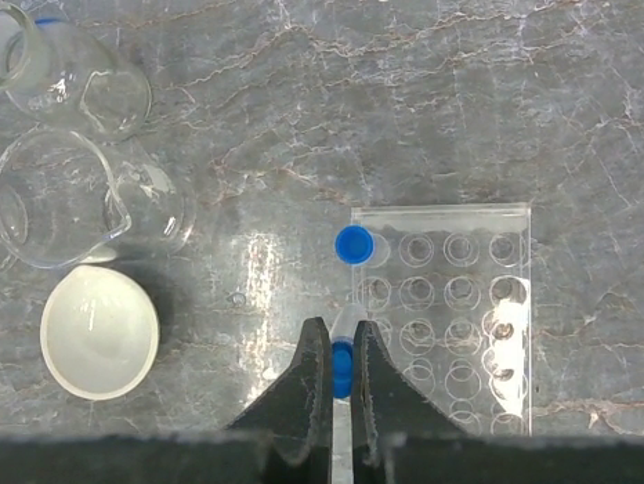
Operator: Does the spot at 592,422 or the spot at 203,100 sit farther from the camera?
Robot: That would be the spot at 203,100.
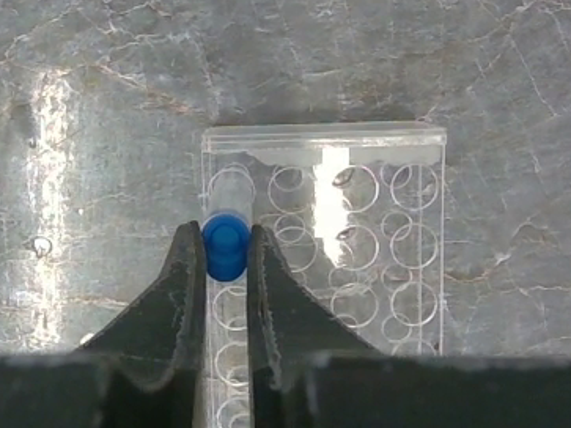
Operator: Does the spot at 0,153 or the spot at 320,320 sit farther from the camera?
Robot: That would be the spot at 0,153.
